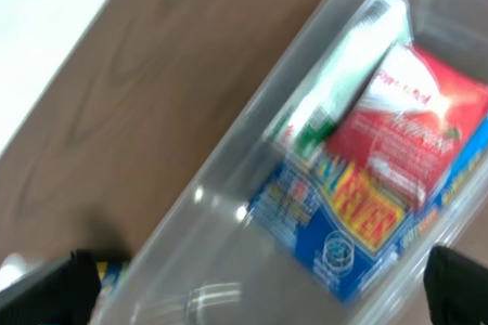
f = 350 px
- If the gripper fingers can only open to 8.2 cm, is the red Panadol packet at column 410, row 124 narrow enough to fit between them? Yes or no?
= yes
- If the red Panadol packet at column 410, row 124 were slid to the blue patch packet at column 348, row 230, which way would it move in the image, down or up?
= down
